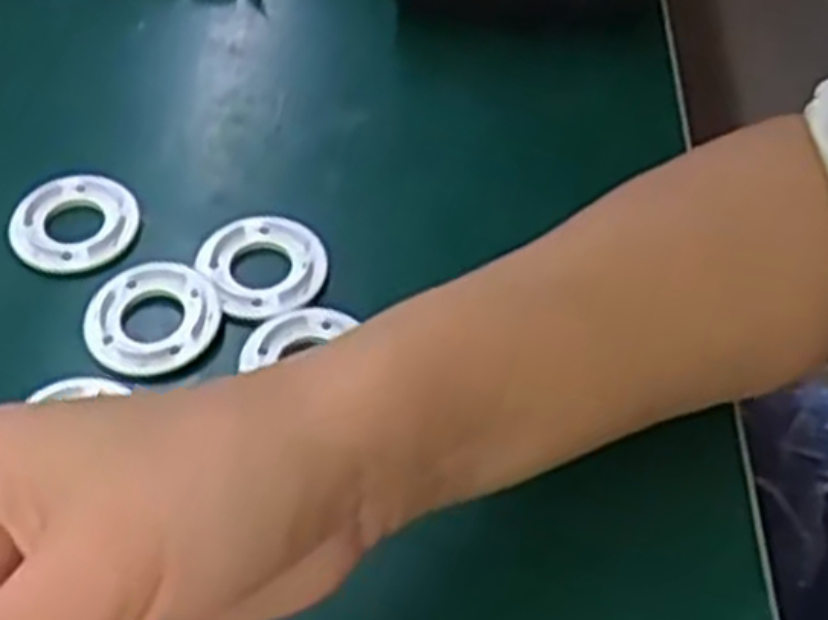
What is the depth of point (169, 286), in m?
0.39
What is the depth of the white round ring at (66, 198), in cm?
41.8
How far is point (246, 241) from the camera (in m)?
0.40
